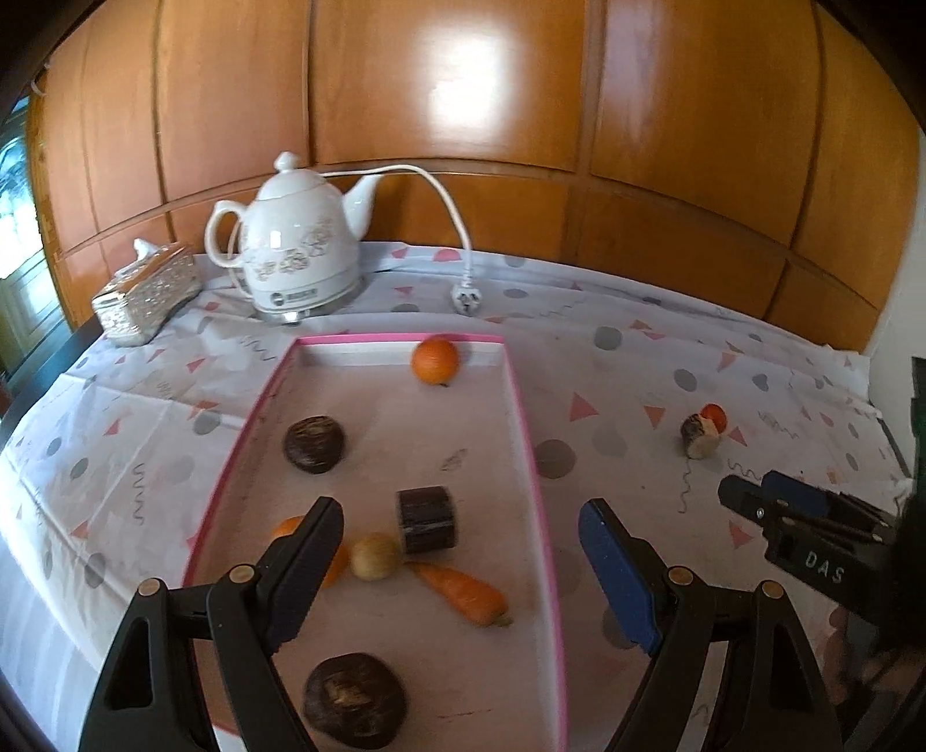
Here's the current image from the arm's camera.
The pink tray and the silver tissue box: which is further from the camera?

The silver tissue box

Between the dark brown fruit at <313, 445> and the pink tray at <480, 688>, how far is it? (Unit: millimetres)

172 millimeters

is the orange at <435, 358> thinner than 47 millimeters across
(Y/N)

Y

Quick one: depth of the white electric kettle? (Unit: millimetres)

331 millimeters

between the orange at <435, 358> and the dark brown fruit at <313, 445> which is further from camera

The orange

